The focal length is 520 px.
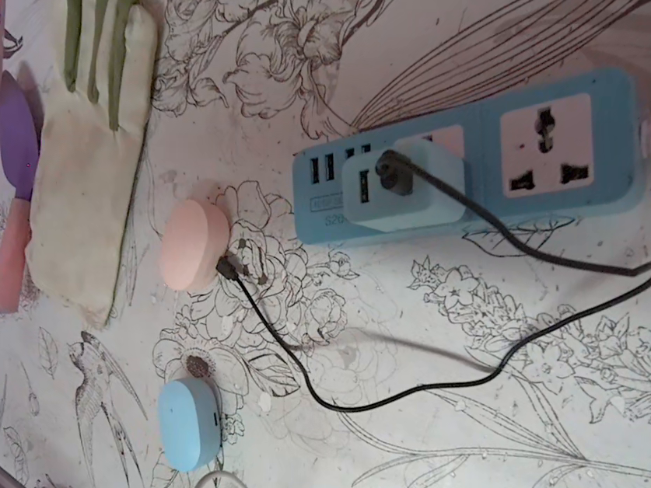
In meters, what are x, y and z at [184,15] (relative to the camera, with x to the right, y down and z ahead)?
(-0.102, -0.149, 0.393)

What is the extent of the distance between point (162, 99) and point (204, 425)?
227mm

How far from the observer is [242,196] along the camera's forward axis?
0.354 metres

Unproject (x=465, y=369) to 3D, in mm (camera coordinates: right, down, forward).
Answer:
(70, 60, 263)

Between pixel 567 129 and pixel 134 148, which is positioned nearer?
pixel 567 129

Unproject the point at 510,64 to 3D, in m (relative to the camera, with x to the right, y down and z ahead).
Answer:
(0.086, -0.076, 0.264)

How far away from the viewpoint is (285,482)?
320 mm

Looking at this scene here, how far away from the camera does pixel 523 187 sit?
22.6cm

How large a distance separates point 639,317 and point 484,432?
8.4 centimetres

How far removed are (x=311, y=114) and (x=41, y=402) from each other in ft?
1.258

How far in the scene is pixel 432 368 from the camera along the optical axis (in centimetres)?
27.3

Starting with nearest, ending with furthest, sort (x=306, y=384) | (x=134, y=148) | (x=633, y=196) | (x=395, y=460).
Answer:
(x=633, y=196)
(x=395, y=460)
(x=306, y=384)
(x=134, y=148)

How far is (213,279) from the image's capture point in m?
0.363

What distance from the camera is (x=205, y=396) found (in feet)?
1.137

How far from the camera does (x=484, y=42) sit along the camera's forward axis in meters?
0.272

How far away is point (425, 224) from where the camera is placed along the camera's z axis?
0.230 metres

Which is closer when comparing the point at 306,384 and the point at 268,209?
the point at 306,384

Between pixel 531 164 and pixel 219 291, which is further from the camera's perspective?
pixel 219 291

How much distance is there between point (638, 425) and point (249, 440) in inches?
8.82

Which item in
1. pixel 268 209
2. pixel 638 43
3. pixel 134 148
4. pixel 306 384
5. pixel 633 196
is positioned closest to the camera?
pixel 633 196

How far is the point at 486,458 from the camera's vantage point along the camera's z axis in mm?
254

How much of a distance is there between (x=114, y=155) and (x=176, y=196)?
0.073 metres

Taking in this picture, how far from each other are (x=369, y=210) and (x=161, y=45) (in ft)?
0.880
